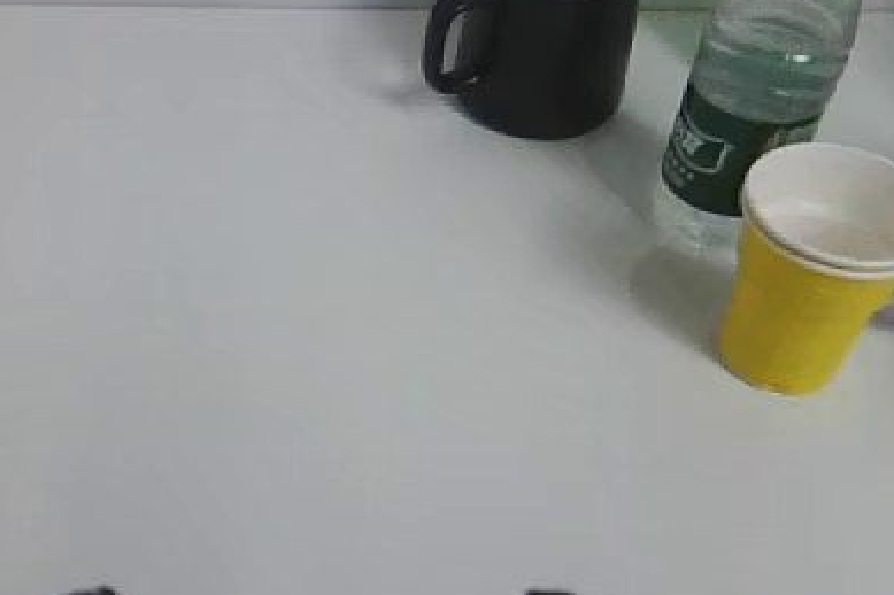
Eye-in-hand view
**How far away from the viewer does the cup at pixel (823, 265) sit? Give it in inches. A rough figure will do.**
Maybe 16 inches.

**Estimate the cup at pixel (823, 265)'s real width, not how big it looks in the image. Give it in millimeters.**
Approximately 65 millimeters.

